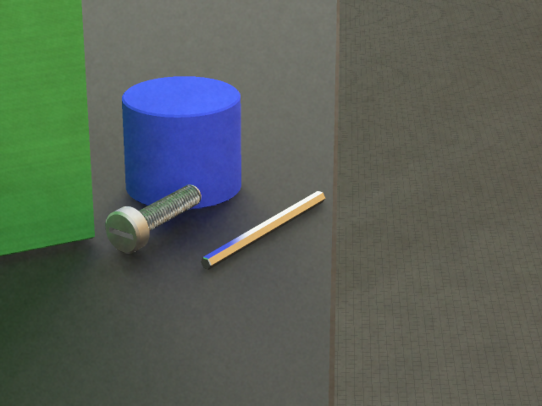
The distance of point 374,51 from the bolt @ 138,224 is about 3003mm.
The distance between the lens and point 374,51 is 3526mm.
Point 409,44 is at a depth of 3579mm.
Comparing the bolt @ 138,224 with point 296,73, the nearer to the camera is the bolt @ 138,224.
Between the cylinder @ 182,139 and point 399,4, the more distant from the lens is point 399,4.
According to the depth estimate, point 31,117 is 552mm from the camera.
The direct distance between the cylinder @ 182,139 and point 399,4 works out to 3390mm.
